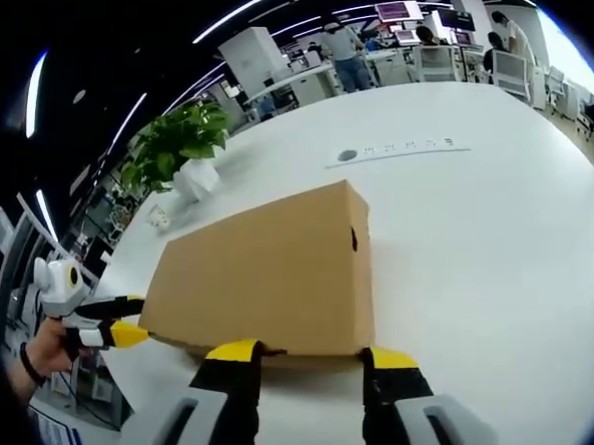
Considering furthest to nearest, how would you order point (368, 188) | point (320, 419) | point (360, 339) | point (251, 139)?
point (251, 139)
point (368, 188)
point (320, 419)
point (360, 339)

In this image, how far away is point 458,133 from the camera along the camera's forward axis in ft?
1.05

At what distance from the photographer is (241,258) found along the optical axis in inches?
6.56

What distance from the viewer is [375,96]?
0.64m

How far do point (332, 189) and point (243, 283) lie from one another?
0.10 meters

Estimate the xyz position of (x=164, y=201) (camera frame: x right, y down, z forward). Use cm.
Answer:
(-66.7, -12.1, 91.3)

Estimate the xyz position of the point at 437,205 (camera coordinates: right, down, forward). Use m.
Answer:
(0.186, -0.027, 0.236)

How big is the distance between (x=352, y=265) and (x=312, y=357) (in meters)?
0.06

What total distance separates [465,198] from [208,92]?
21.235 ft

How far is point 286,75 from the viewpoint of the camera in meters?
4.11

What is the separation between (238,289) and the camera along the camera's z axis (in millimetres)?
147

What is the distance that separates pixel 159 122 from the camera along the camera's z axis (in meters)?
0.42

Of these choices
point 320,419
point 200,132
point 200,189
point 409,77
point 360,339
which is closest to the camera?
point 360,339

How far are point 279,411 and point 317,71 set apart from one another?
3.27 m

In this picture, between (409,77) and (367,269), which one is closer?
(367,269)

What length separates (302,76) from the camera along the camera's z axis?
2.47 meters

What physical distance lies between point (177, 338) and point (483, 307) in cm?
29.4

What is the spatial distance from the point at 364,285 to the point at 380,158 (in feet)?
1.01

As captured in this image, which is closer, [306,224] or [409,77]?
[306,224]

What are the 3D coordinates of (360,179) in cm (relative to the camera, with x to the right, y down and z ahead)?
(10.5, -7.4, 34.1)

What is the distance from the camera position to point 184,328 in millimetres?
152

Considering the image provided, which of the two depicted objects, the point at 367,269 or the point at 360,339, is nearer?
the point at 360,339

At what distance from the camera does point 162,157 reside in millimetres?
430
